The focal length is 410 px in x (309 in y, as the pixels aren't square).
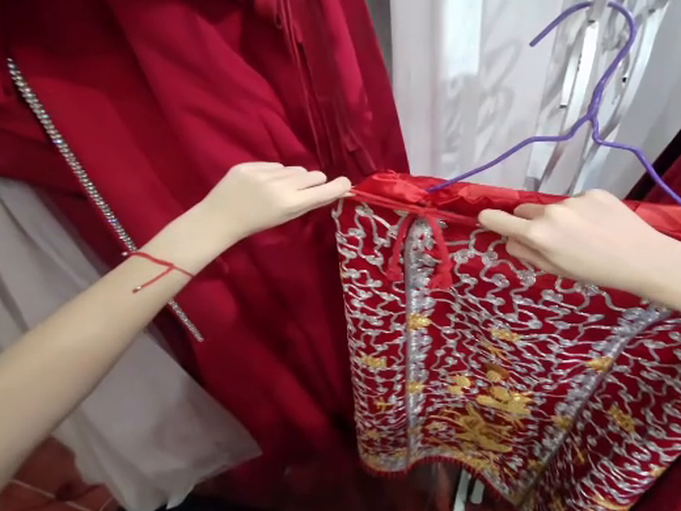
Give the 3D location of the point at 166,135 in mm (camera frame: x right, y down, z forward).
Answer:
(-163, -158, 426)

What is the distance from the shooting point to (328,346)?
80.9cm

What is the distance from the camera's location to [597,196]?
23.1 cm

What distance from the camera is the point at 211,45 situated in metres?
0.336

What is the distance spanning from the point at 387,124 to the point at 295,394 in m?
0.658

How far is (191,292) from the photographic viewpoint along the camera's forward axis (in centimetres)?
62.2

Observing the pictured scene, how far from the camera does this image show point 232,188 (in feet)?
1.130

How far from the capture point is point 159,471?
0.871 metres

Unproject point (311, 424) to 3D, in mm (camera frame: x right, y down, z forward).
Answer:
(-40, 433, 946)

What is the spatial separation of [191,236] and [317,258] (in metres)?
0.280

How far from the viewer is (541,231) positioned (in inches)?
9.40

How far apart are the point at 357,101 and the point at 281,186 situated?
232 millimetres

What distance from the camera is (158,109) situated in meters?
0.402

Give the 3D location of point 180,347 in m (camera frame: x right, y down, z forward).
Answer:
(-0.233, 0.178, 0.756)

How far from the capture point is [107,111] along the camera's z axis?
40.5 centimetres

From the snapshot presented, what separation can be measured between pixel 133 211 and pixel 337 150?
0.764ft
